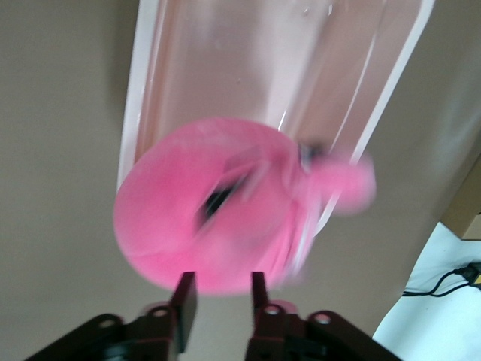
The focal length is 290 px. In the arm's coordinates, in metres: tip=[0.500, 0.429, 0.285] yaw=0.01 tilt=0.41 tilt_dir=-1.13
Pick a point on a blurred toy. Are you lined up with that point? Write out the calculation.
Blurred toy: at (218, 210)
Going straight down, the gripper lands at: (221, 278)
Error right in the image ≈ 0.003 m
Error up in the image ≈ 0.026 m
Image right, in the arm's axes = (cos(yaw), sin(yaw)) = (cos(0.01), sin(0.01)) = (1.000, 0.010)
Image up, in the arm's axes = (-sin(yaw), cos(yaw)) = (-0.010, 1.000)
Move = error right * image right + error up * image up = 0.003 * (1.000, 0.010) + 0.026 * (-0.010, 1.000) = (0.003, 0.026) m
Goal = tip + move = (0.500, 0.429) + (0.003, 0.026) = (0.503, 0.455) m
Length of the move = sqrt(0.003^2 + 0.026^2) = 0.026 m
Lined up (within 0.02 m)? 0.026 >= 0.02, so no
